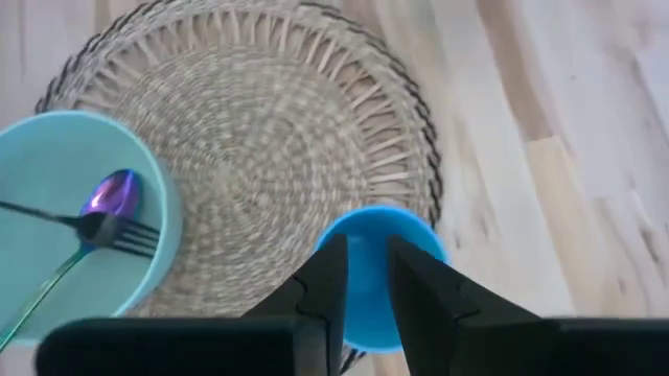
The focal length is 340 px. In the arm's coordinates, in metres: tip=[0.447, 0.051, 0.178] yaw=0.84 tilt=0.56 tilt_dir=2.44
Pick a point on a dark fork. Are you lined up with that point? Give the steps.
Dark fork: pixel (132, 240)
Going straight down, the gripper lands at: (351, 254)
Error right in the picture ≈ -0.175 m
Error up in the picture ≈ 0.010 m
Picture right, in the arm's axes = (cos(yaw), sin(yaw)) = (cos(0.84), sin(0.84)) = (0.667, 0.745)
Picture up, in the arm's axes = (-sin(yaw), cos(yaw)) = (-0.745, 0.667)
Move = error right × picture right + error up × picture up = -0.175 × (0.667, 0.745) + 0.010 × (-0.745, 0.667) = (-0.124, -0.124) m
Target = tip + move = (0.447, 0.051) + (-0.124, -0.124) = (0.323, -0.073) m
Length of the move = √((-0.124)² + (-0.124)²) = 0.175 m
Lined up (within 0.02 m)? 0.175 ≥ 0.02, so no
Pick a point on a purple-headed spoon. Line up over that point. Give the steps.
Purple-headed spoon: pixel (113, 195)
Going straight down, the gripper lands at: (351, 254)
Error right in the picture ≈ -0.186 m
Error up in the picture ≈ 0.044 m
Picture right, in the arm's axes = (cos(yaw), sin(yaw)) = (cos(0.84), sin(0.84)) = (0.667, 0.745)
Picture up, in the arm's axes = (-sin(yaw), cos(yaw)) = (-0.745, 0.667)
Move = error right × picture right + error up × picture up = -0.186 × (0.667, 0.745) + 0.044 × (-0.745, 0.667) = (-0.157, -0.109) m
Target = tip + move = (0.447, 0.051) + (-0.157, -0.109) = (0.290, -0.058) m
Length of the move = √((-0.157)² + (-0.109)²) = 0.191 m
Lined up before the move (within 0.02 m)? 0.191 ≥ 0.02, so no
